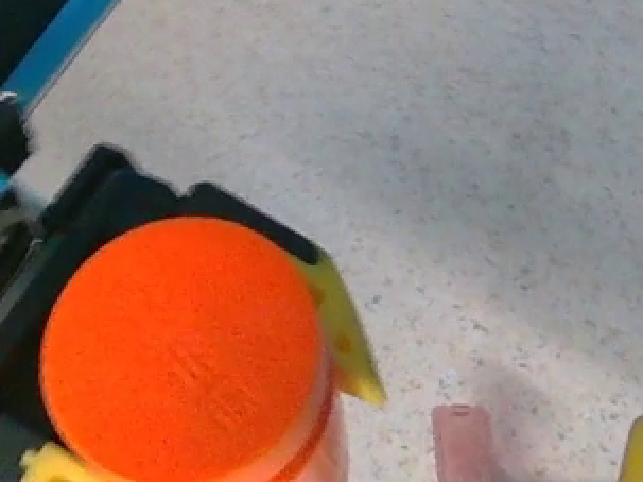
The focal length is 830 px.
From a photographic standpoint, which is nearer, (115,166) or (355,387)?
(355,387)

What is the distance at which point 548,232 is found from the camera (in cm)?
45.9

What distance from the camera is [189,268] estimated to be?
0.494 feet

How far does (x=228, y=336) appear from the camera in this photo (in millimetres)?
145

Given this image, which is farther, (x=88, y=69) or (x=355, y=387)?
(x=88, y=69)

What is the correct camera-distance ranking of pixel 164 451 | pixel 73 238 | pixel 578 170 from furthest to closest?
pixel 578 170, pixel 73 238, pixel 164 451

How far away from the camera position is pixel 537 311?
0.44 m

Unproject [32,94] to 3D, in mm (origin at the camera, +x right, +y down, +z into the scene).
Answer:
(-265, -134, 737)

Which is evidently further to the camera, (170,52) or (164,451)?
(170,52)

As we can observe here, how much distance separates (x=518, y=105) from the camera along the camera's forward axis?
49.8cm

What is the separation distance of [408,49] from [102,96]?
272 mm

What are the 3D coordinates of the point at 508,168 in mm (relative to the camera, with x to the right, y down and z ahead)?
(106, -42, 485)

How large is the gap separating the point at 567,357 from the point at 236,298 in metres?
0.32

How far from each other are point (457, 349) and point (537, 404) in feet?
0.17

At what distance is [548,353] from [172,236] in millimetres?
318

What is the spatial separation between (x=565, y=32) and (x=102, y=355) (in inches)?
16.99

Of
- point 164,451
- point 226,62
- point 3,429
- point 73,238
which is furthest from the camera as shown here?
point 226,62

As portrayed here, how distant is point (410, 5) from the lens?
56.8 cm

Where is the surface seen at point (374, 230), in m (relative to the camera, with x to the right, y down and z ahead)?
(0.031, -0.007, 0.508)

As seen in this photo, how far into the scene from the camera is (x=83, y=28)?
2.434ft

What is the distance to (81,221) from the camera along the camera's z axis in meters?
0.22

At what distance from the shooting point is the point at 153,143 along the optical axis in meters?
0.63

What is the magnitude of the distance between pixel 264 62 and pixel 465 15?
0.504ft
